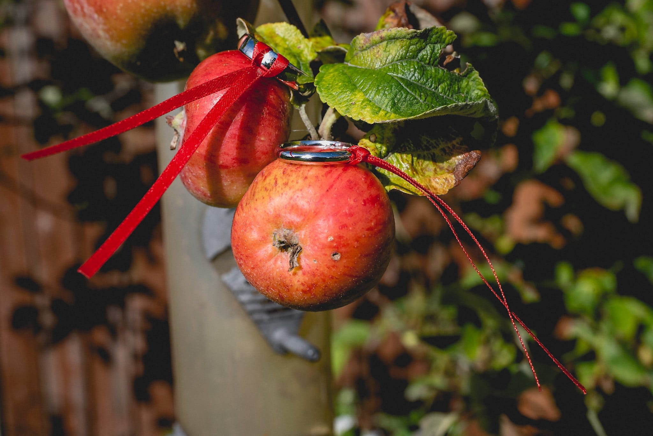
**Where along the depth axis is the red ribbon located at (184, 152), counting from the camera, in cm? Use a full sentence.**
The camera is separated from the red ribbon located at (184, 152) by 16.8 centimeters.

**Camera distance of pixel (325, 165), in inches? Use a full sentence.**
The range from the camera to pixel (325, 165) is 6.6 inches.

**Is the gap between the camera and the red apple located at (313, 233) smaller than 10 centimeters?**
no

